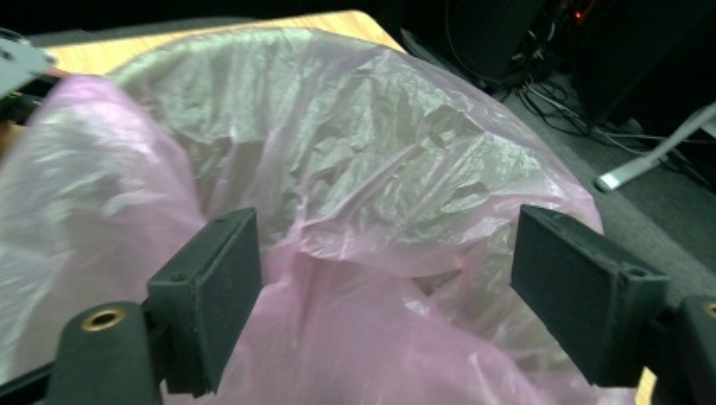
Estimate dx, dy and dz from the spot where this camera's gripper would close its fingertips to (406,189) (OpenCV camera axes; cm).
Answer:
(1.2, -1.2, 4.6)

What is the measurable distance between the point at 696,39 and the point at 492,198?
63.20 inches

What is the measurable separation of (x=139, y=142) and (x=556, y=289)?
13.0cm

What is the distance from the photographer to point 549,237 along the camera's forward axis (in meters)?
0.084

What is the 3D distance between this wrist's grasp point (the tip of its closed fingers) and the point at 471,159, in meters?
0.062

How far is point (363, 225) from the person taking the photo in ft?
0.530

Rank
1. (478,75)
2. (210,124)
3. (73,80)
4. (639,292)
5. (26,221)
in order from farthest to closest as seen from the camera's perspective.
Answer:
(478,75), (210,124), (73,80), (26,221), (639,292)

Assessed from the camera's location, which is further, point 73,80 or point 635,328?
point 73,80

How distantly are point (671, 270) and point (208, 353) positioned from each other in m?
1.714

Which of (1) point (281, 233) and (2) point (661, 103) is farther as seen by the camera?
(2) point (661, 103)

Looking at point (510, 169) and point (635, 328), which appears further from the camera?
point (510, 169)

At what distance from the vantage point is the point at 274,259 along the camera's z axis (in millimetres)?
158

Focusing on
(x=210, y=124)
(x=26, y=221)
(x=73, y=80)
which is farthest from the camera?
(x=210, y=124)

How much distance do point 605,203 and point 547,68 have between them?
0.766 meters

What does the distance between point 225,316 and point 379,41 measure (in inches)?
22.79

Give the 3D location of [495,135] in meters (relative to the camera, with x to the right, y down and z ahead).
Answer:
(0.058, -0.028, 0.154)

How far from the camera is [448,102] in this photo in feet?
0.527

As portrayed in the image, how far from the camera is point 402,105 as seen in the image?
164mm

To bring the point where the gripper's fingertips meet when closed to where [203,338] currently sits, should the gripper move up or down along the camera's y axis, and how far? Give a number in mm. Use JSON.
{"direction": "down", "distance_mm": 18}

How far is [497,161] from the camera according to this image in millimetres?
152

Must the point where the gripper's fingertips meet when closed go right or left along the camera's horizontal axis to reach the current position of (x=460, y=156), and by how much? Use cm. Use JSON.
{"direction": "right", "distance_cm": 3.5}

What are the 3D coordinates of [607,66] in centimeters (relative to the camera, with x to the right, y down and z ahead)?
(102.3, -55.6, 149.2)

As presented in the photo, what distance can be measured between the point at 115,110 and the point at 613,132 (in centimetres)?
204.9

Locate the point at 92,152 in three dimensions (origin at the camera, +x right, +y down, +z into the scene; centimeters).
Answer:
(-8.3, -1.6, 11.4)

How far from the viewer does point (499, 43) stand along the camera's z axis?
1.478m

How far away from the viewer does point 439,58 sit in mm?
1638

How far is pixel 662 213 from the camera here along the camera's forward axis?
148.0 centimetres
